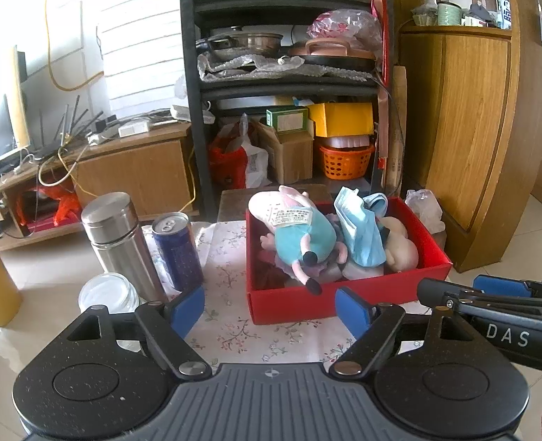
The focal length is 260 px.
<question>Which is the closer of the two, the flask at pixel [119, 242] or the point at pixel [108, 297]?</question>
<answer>point at pixel [108, 297]</answer>
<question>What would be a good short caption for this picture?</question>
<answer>Robot grippers facing a box of plush toys</answer>
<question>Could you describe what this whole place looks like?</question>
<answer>It is a cluttered indoor workspace with a pale, patterned tabletop holding a red box of soft items and some cylindrical containers. Behind it are a dark shelf with pans, boxes and an orange basket, a wooden cabinet, and a desk with cables. Black robot parts show at the bottom and right edges.</answer>
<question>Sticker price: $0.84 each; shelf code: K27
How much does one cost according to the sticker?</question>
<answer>$0.84</answer>
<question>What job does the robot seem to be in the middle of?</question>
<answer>It seems to be handling or sorting soft items in a box on the table.</answer>
